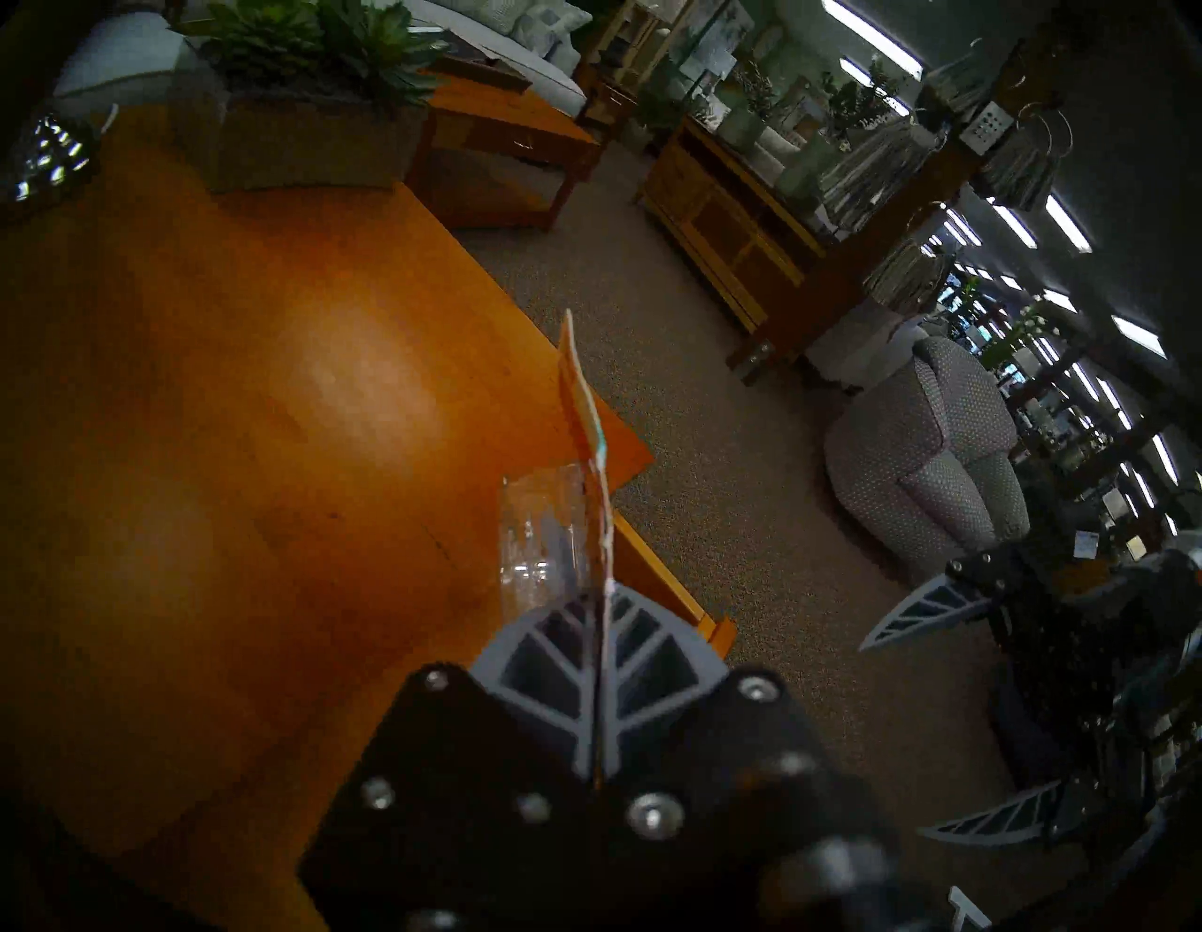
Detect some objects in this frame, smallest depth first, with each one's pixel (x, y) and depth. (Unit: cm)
1. green potted plant: [265, 93], 26.8 cm
2. green succulent planter: [235, 139], 27.7 cm
3. wooden end table: [466, 119], 119.9 cm
4. gray upholstered armchair: [920, 458], 167.1 cm
5. green potted plant: [852, 106], 208.2 cm
6. patterned throw pillow: [545, 24], 220.6 cm
7. wooden console cabinet: [758, 255], 246.3 cm
8. green potted plant: [743, 127], 259.0 cm
9. wooden end table: [608, 107], 266.5 cm
10. green potted plant: [1029, 324], 368.5 cm
11. green potted plant: [657, 115], 403.8 cm

